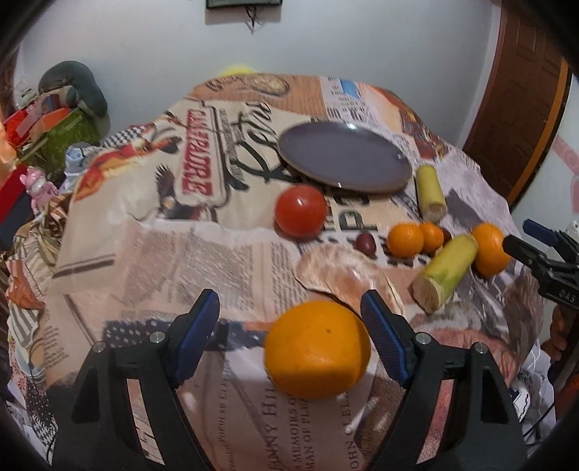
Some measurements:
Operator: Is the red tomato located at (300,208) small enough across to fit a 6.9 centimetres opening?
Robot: Yep
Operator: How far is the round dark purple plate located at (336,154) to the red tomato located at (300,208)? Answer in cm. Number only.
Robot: 15.9
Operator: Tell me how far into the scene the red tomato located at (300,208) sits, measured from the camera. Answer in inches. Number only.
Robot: 7.4
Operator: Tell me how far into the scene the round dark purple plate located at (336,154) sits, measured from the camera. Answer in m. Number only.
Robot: 0.303
